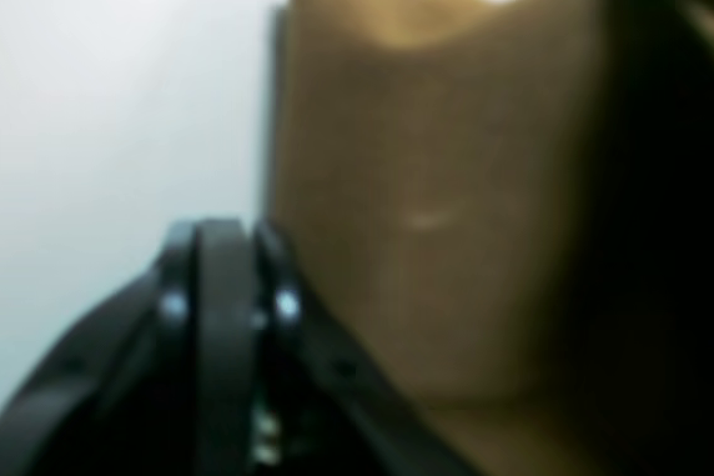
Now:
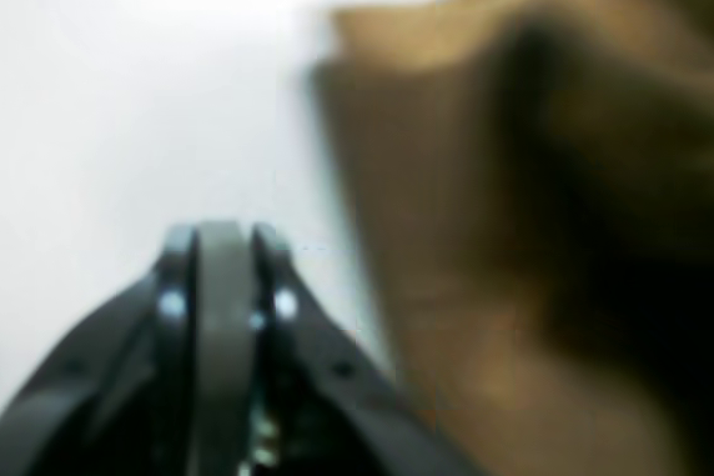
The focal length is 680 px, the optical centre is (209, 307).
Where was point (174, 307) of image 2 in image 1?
on the gripper
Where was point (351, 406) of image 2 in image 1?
on the gripper
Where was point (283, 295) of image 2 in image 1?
on the gripper
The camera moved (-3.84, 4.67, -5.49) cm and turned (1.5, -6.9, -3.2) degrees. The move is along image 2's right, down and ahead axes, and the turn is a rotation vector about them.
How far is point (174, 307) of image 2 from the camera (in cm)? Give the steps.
Same point in image 1: it moves with the camera, so can't triangulate
Estimated depth ≈ 9.8 cm
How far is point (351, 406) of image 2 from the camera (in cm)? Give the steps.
Same point in image 1: it moves with the camera, so can't triangulate
Estimated depth ≈ 7.8 cm
